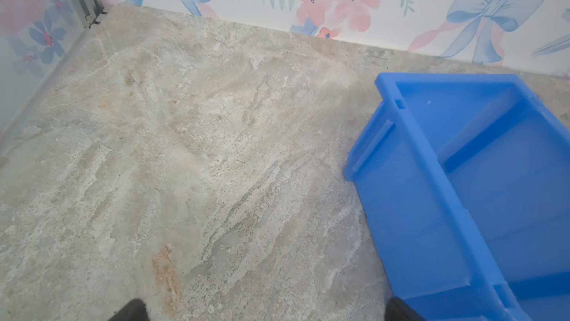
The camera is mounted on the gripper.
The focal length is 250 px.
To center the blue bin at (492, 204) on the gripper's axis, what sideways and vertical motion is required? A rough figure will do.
24 cm to the right, then 6 cm down

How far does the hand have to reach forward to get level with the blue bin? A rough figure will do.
15 cm

